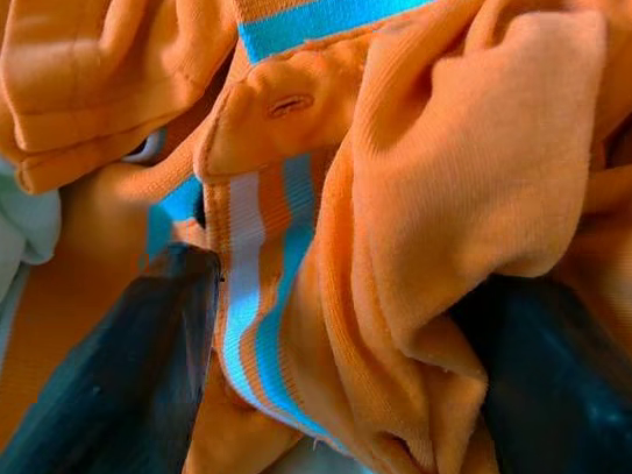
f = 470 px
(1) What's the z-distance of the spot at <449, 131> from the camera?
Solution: Around 6.3 cm
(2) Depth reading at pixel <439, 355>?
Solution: Around 7.5 cm
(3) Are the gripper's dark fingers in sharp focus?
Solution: No, they're blurry.
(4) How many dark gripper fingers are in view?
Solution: Two.
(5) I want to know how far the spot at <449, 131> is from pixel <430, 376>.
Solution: Around 4.2 cm
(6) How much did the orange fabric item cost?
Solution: Can't tell from the photo.
